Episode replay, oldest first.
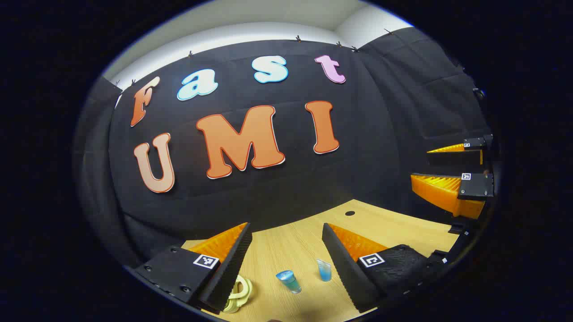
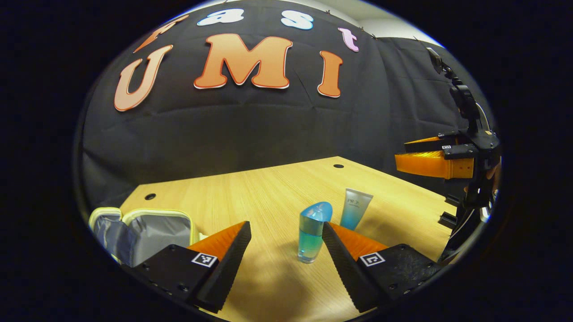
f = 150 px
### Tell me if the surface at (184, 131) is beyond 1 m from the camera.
no

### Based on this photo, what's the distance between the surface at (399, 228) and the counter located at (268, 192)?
Just about 0.455 m.

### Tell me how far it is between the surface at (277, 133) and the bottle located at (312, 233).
0.557 m or so.

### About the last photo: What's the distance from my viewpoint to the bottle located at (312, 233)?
0.171 m, roughly.

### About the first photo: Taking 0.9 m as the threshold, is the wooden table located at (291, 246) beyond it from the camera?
no

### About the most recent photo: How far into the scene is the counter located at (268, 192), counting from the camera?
I'd say 0.493 m.

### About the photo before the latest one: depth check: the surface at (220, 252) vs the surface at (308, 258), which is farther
The surface at (308, 258) is further away.

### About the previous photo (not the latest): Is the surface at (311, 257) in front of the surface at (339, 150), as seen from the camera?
yes

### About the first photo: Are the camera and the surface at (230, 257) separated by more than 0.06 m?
yes

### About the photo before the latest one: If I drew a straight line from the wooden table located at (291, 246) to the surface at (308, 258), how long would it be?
Somewhere around 0.130 m.

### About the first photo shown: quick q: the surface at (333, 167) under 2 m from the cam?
yes

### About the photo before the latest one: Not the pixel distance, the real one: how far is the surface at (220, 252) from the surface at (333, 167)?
About 0.804 m.

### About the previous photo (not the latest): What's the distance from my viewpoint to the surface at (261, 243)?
Roughly 0.646 m from the viewpoint.

